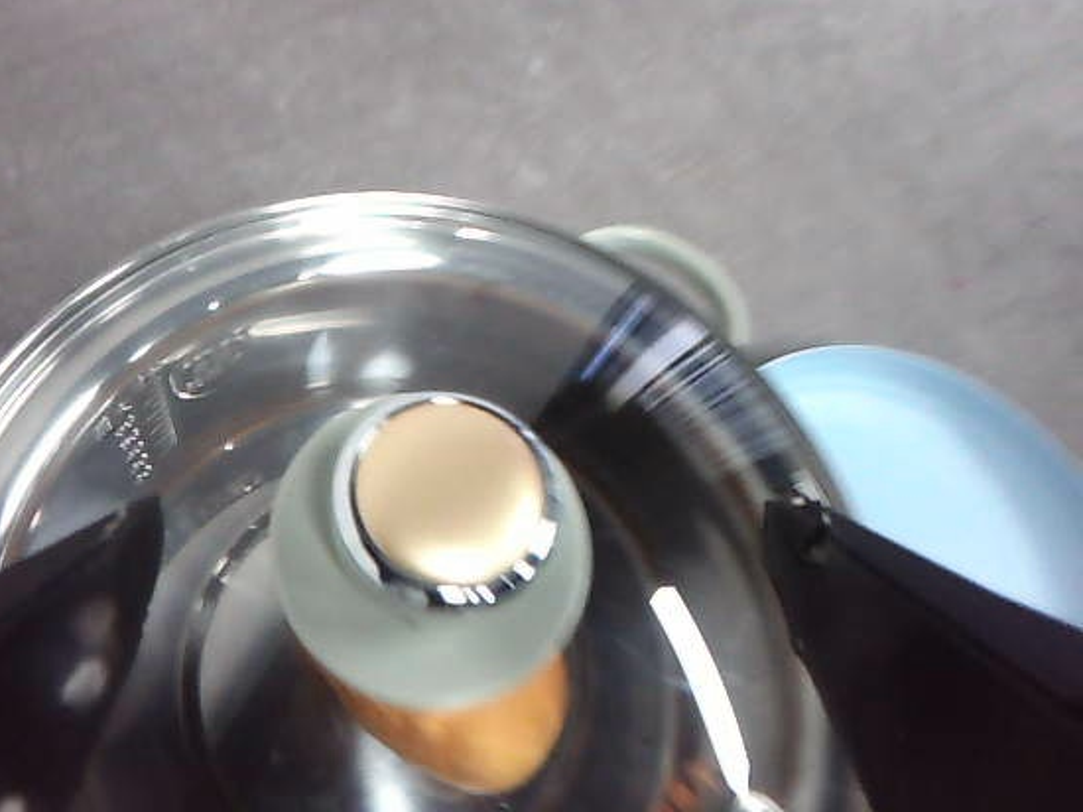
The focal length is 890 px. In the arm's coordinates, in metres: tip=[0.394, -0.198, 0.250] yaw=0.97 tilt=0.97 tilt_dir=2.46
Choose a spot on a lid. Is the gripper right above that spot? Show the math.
Lid: at (180, 383)
Spot straight below the gripper: (429, 648)
Offset right in the image ~ -0.073 m
Offset up in the image ~ 0.088 m
Image right, in the arm's axes = (cos(yaw), sin(yaw)) = (cos(0.97), sin(0.97)) = (0.565, 0.825)
Image up, in the arm's axes = (-sin(yaw), cos(yaw)) = (-0.825, 0.565)
Move = offset right * image right + offset up * image up = -0.073 * (0.565, 0.825) + 0.088 * (-0.825, 0.565) = (-0.114, -0.011) m
Target = tip + move = (0.394, -0.198) + (-0.114, -0.011) = (0.280, -0.209) m
Distance to move = sqrt((-0.114)**2 + (-0.011)**2) = 0.115 m
Lined up (within 0.02 m)? 0.115 >= 0.02, so no
